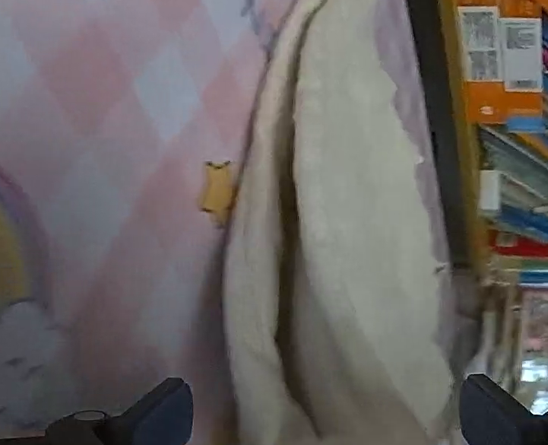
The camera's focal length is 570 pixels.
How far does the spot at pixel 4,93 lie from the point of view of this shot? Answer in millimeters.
119 millimeters
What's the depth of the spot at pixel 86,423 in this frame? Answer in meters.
0.099 meters
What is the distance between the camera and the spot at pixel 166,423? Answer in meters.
0.122 meters
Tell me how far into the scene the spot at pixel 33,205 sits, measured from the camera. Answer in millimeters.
129 millimeters
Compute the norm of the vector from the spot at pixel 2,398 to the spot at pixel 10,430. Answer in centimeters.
0.8 centimeters
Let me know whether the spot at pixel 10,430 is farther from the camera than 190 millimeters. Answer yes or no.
No
